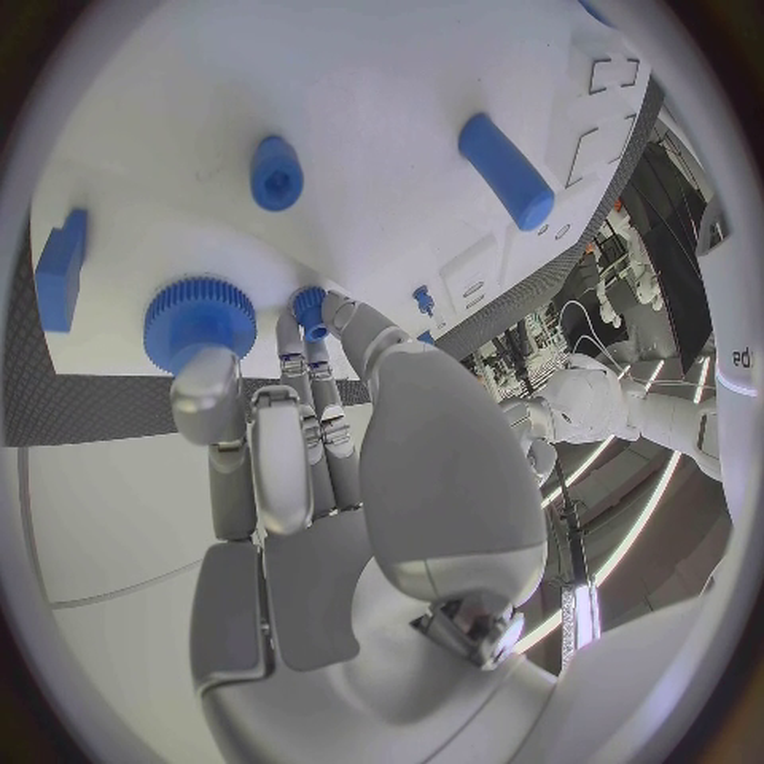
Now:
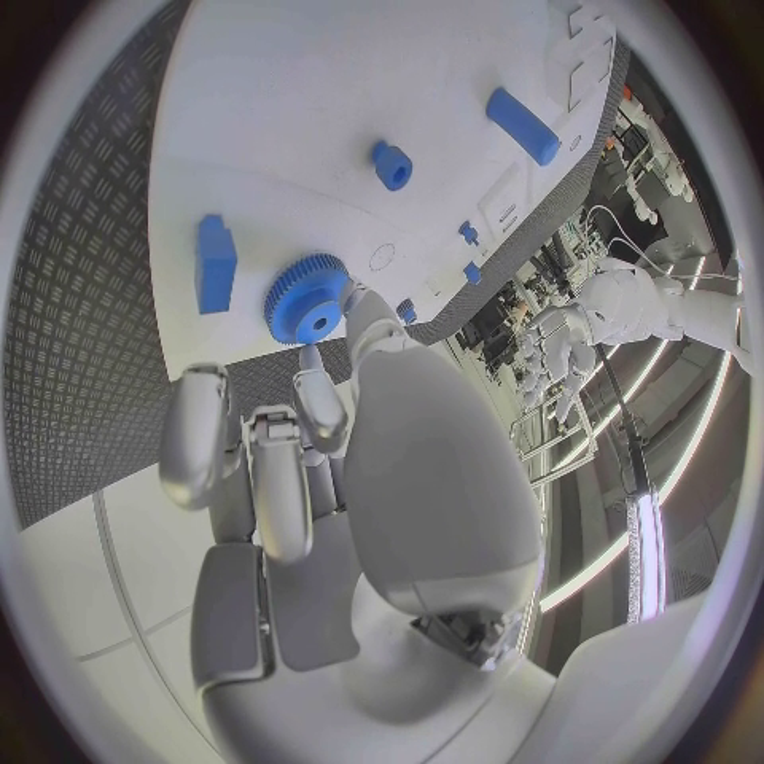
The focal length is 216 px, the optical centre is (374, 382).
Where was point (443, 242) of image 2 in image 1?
[392, 303]
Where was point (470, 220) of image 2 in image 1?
[428, 286]
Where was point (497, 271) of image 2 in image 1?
[455, 345]
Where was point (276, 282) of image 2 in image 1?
[154, 300]
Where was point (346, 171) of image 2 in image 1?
[241, 177]
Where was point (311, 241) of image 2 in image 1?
[199, 262]
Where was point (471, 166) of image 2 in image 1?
[435, 219]
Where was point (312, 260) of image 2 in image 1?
[202, 284]
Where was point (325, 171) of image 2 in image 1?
[211, 172]
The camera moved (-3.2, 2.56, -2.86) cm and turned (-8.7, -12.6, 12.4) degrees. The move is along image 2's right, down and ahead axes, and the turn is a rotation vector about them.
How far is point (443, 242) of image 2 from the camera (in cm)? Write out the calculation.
Same point in image 1: (392, 303)
Lens distortion: too large to triangulate
Depth ≈ 18.8 cm
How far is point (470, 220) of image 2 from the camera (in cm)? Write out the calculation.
Same point in image 1: (428, 286)
Lens distortion: too large to triangulate
Depth ≈ 18.0 cm
